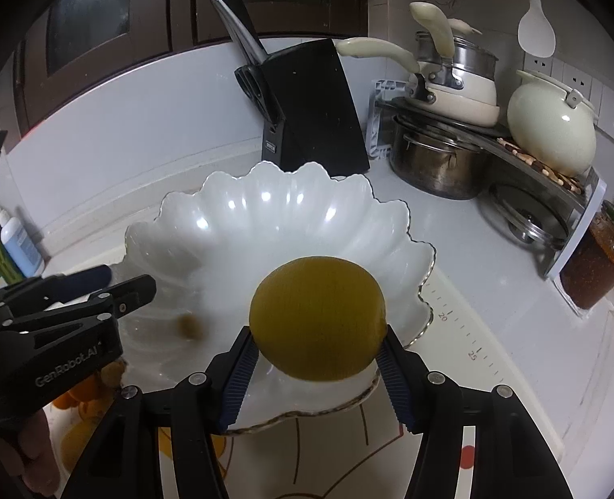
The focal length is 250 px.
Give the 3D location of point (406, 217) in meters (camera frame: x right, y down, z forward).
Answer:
(0.089, -0.029, 0.209)

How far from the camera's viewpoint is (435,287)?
234mm

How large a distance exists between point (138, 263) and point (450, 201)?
0.451 m

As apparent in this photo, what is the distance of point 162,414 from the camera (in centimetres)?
5.5

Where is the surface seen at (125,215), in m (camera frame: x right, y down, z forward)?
(-0.332, -0.066, 0.362)

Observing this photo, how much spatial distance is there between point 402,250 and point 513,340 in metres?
0.161

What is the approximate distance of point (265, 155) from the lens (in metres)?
0.378

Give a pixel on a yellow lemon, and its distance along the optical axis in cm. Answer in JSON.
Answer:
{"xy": [317, 318], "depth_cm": 8.4}

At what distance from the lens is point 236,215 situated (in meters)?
0.294

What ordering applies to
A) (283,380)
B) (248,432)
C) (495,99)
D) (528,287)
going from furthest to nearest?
(495,99) → (528,287) → (283,380) → (248,432)

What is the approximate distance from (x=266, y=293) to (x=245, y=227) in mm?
213

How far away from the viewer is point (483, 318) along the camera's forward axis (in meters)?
0.201

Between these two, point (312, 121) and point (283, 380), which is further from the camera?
point (312, 121)

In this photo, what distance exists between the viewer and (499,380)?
0.150m

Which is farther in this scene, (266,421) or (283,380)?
(283,380)

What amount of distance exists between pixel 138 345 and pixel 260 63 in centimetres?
32.2

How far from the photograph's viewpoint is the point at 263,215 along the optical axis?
0.969 feet

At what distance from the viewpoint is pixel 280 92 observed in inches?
10.48

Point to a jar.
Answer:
(597, 264)
